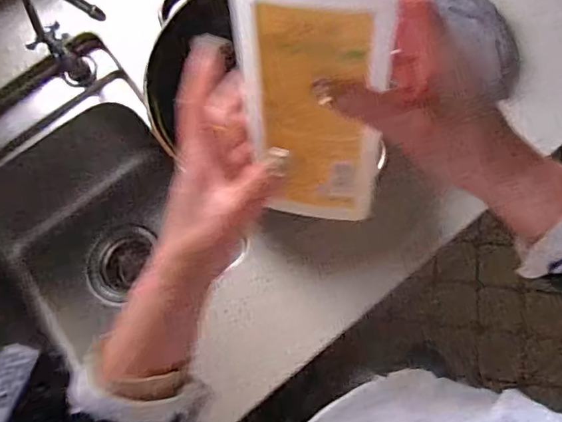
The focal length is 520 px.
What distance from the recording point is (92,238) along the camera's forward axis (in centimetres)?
79.1

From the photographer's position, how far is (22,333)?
73.3cm

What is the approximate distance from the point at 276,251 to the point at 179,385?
0.688 feet

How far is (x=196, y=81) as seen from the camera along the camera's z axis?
334 mm

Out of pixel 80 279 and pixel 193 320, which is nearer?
pixel 193 320

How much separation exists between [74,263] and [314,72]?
0.606 metres

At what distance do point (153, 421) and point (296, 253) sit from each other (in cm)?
24.1

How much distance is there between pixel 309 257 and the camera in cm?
54.0

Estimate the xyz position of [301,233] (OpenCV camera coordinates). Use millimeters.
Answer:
(22, 20, 538)

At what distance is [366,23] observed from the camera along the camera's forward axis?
0.821 feet

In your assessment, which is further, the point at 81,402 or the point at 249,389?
the point at 249,389

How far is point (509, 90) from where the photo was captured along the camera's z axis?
0.554 meters

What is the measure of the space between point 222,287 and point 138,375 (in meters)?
0.203

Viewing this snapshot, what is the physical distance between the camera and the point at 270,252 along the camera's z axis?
53.7cm

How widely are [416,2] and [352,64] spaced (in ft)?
0.191

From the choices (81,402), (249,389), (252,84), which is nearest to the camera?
(252,84)

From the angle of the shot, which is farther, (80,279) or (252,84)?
(80,279)

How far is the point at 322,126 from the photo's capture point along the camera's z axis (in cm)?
30.7

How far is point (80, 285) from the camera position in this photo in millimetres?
783

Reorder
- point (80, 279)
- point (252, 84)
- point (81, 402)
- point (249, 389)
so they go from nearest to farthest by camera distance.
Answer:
point (252, 84)
point (81, 402)
point (249, 389)
point (80, 279)

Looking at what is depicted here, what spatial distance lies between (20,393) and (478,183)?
0.292m

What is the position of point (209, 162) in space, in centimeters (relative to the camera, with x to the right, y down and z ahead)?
(-4.5, -3.3, 33.2)

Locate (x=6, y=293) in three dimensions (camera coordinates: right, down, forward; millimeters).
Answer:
(-354, 101, 719)
